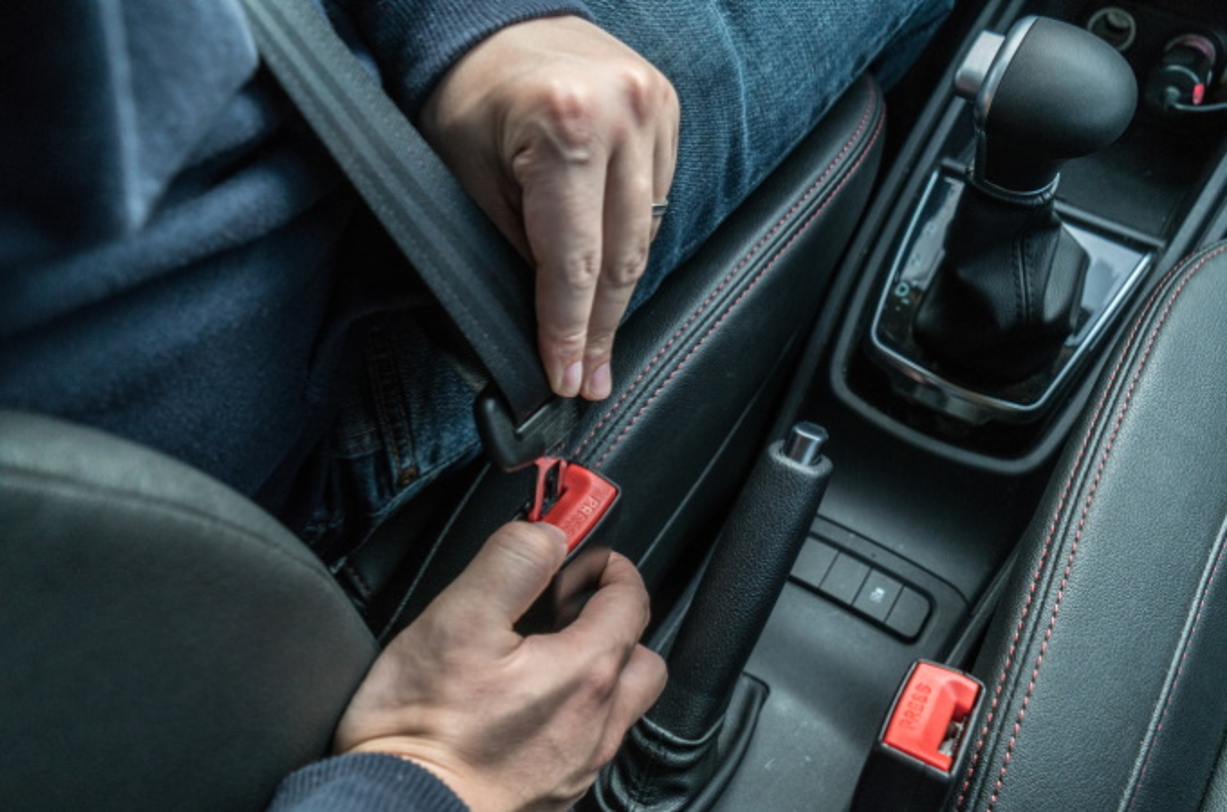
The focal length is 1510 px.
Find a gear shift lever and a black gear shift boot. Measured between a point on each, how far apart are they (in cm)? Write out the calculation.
Gear shift lever: at (1016, 197), depth ~ 68.4 cm
Black gear shift boot: at (1002, 289), depth ~ 71.4 cm
Gap across the image ~ 4.0 cm
Depth gap = 71.4 - 68.4 = 3.0 cm
Straight-line distance = sqrt(gap across the image**2 + depth gap**2) = sqrt(4.0**2 + 3.0**2) = 5.0 cm
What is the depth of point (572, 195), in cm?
51.7
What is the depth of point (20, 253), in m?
0.446
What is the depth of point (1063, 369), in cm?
76.9
